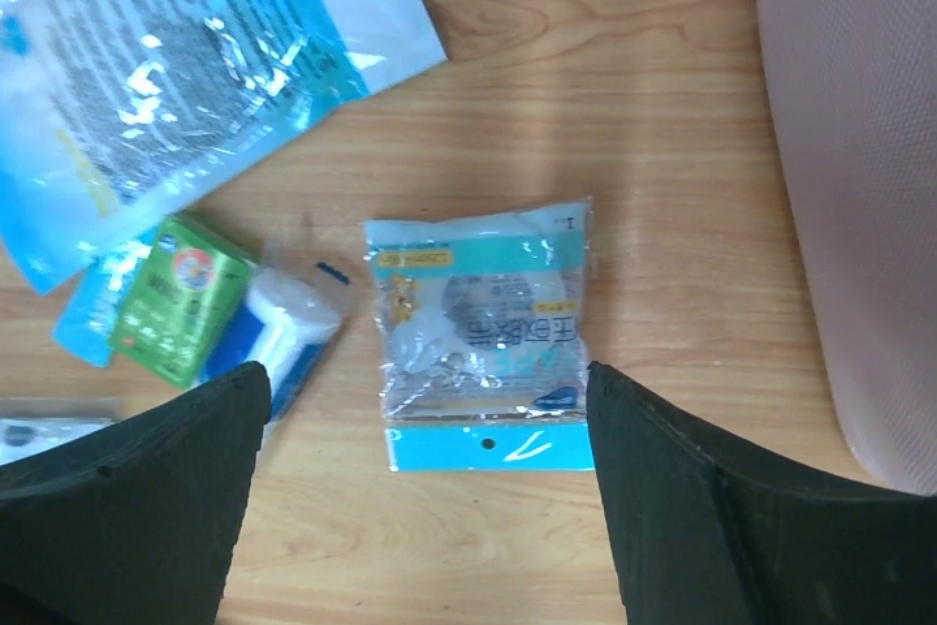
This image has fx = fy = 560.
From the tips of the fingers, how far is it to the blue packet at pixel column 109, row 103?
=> 14.1 cm.
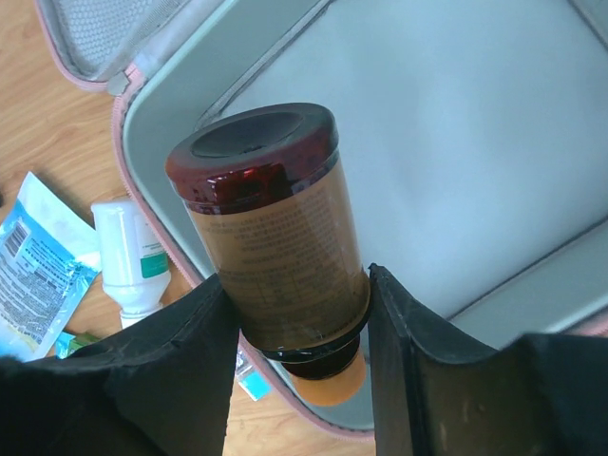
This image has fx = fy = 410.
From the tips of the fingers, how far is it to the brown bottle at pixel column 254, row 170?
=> 6.5 cm.
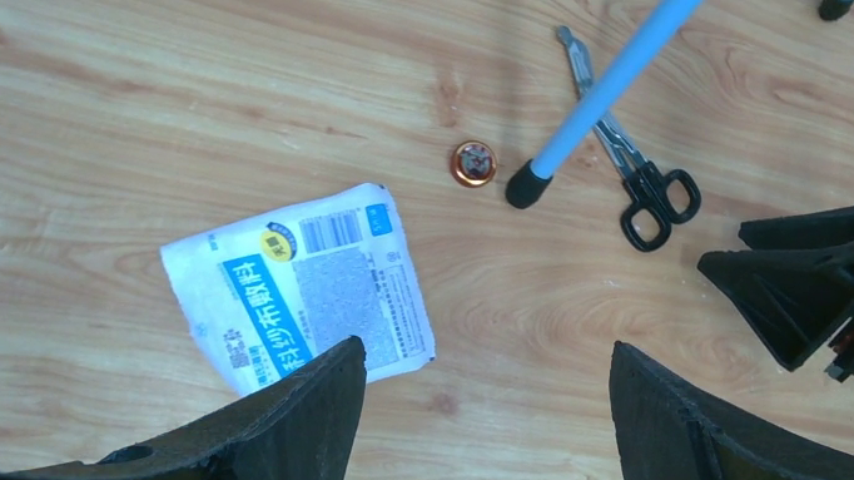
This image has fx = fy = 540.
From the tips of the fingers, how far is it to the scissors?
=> 23.2 cm.
